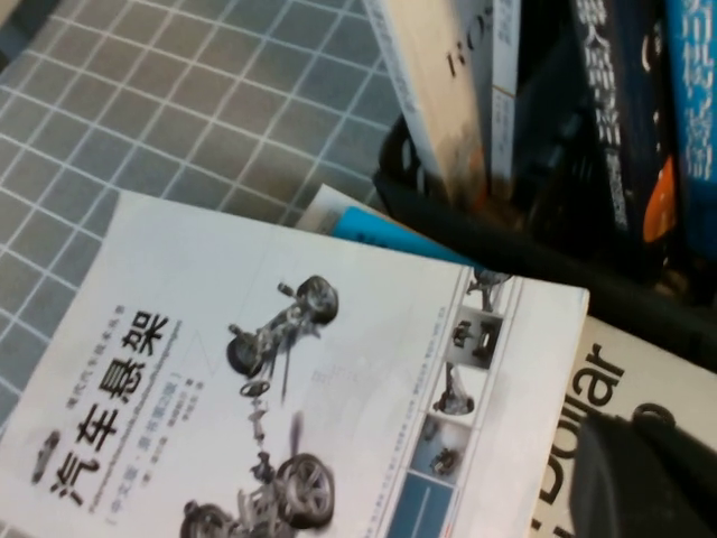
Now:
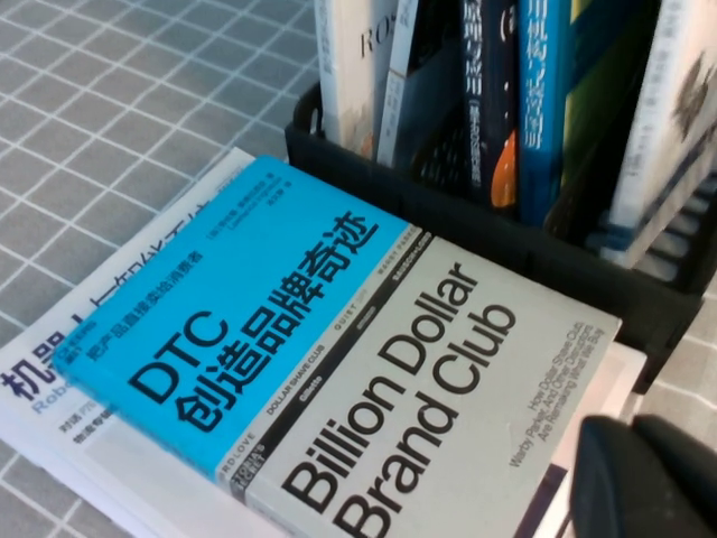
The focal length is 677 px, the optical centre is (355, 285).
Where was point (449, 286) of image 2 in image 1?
[588, 378]
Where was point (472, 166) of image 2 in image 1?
[614, 210]
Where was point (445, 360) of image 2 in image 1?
hidden
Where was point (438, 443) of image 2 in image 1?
out of view
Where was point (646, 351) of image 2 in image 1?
out of view
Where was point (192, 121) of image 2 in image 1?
[279, 129]
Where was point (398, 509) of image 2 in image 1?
out of view
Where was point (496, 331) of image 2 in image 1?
hidden
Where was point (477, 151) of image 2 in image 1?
[621, 198]
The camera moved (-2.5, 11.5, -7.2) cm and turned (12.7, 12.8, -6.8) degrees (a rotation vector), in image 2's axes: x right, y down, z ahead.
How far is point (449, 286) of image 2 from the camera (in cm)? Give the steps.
Same point in image 1: (588, 378)
Lens distortion: small
With the camera's turn undone = (588, 378) rotated by (-12.7, -12.8, 6.8) degrees = (415, 549)
Disparity in y = 549 − 286 = 263 px
Pixels from centre = 549 − 285 = 264 px
Depth = (focal length × move down − pixels from centre × move ahead) ÷ disparity = (677 × 11.5 − 264 × (-7.2)) ÷ 263 = (7785.5 − (-1900.8)) ÷ 263 = 9686.3 ÷ 263 = 36.8 cm
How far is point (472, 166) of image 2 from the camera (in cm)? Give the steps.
Same point in image 1: (614, 210)
Lens distortion: small
With the camera's turn undone = (614, 210) rotated by (-12.7, -12.8, 6.8) degrees = (450, 382)
Disparity in y = 382 − 166 = 216 px
Pixels from centre = 382 − 285 = 97 px
Depth = (focal length × move down − pixels from centre × move ahead) ÷ disparity = (677 × 11.5 − 97 × (-7.2)) ÷ 216 = (7785.5 − (-698.4)) ÷ 216 = 8483.9 ÷ 216 = 39.3 cm
